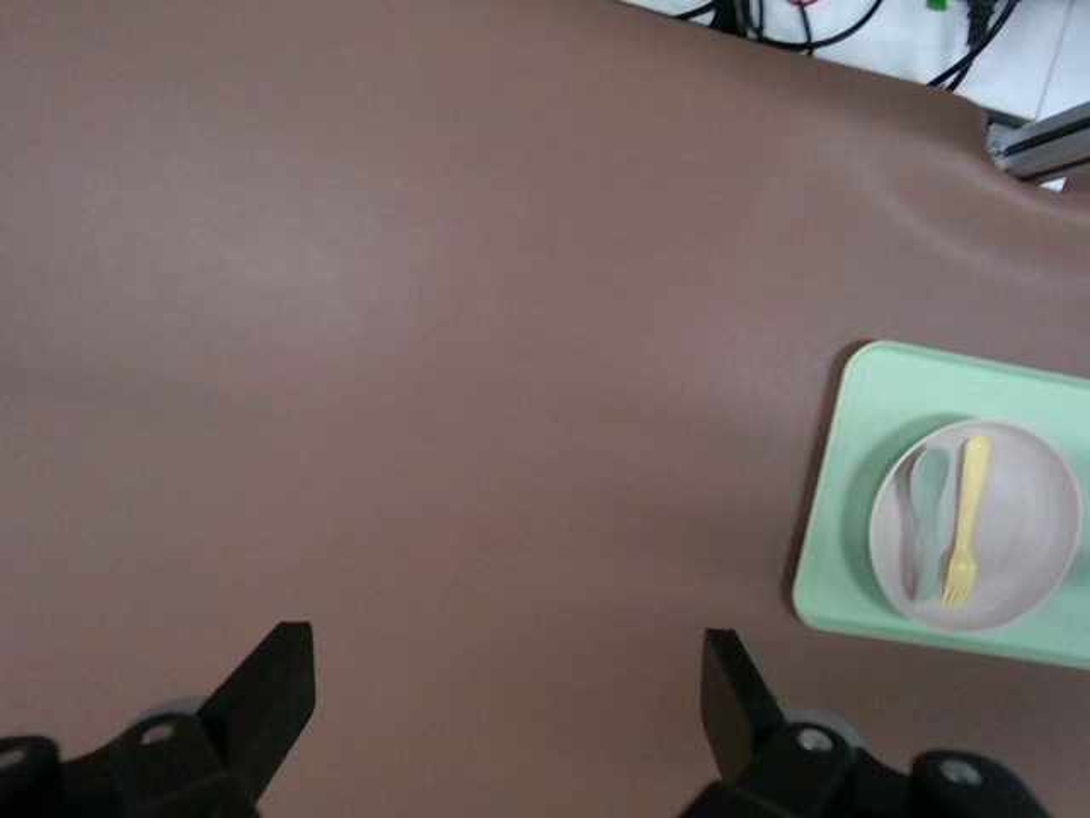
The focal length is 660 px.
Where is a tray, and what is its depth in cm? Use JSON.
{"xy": [903, 391], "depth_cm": 58.6}
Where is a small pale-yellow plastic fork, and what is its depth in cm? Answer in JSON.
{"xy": [975, 452], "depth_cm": 57.6}
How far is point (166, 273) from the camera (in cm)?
53.8
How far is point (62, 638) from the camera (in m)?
0.56
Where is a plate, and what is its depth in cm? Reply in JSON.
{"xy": [1031, 506], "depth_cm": 59.1}
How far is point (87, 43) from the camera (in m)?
0.52
